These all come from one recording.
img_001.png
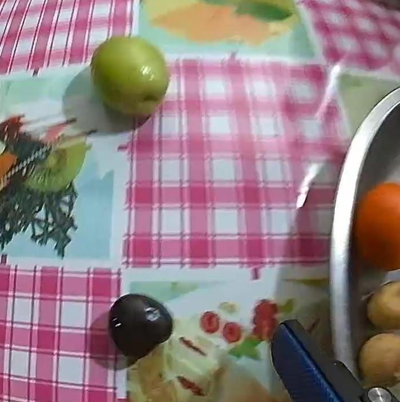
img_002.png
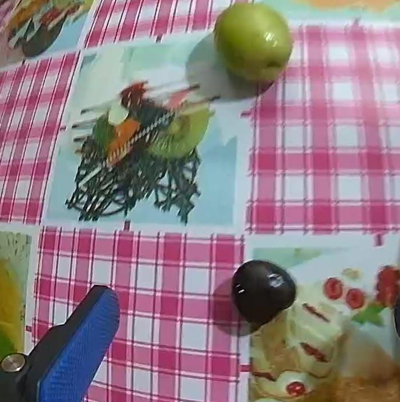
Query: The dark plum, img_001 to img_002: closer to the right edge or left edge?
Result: right edge
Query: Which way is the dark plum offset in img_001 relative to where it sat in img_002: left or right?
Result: left
